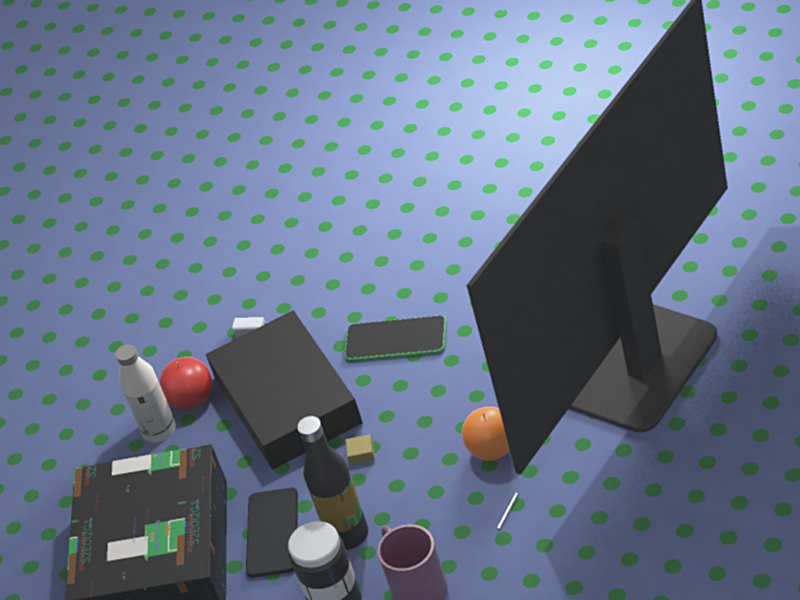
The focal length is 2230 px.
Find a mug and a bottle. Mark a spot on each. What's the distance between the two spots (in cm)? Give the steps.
Mug: at (411, 564), depth ≈ 300.5 cm
Bottle: at (331, 486), depth ≈ 297.2 cm
Offset in the image plane ≈ 15.2 cm
Depth offset = 300.5 − 297.2 = 3.3 cm
Distance = √(offset in the image plane² + depth offset²) = √(15.2² + 3.3²) = 15.6 cm
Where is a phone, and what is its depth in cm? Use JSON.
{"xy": [270, 531], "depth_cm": 310.8}
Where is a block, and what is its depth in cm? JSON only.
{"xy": [360, 449], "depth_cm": 316.4}
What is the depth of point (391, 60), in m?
3.786
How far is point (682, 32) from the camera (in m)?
3.010
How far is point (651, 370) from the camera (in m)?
3.168
